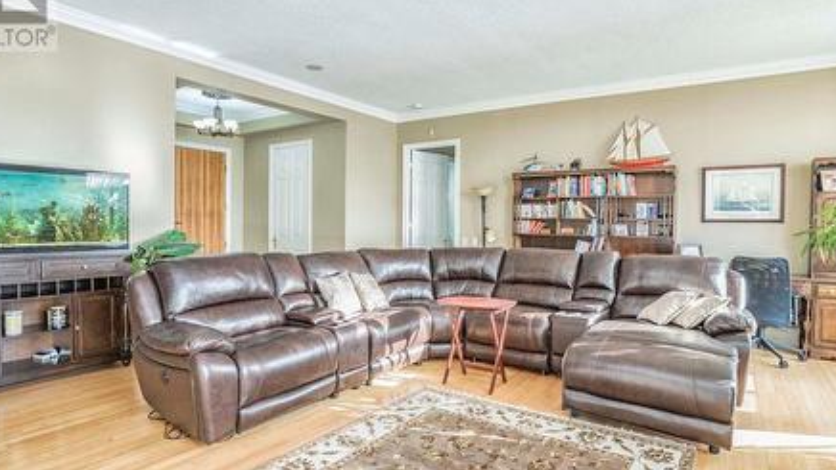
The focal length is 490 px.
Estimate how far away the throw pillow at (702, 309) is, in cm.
337.8
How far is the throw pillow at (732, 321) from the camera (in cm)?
315.6
